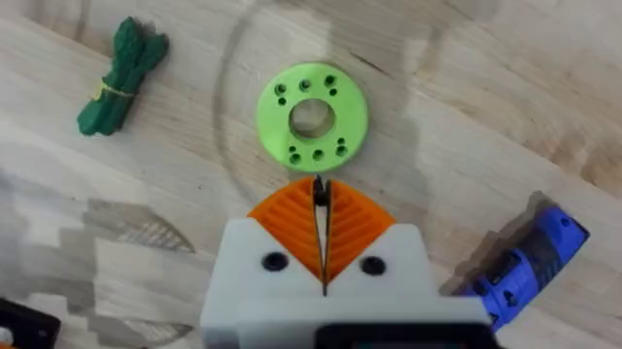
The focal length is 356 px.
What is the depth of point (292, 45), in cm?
27.7
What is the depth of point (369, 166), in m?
0.31
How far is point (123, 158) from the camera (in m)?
0.31
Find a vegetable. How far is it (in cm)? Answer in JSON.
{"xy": [118, 74], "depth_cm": 26.4}
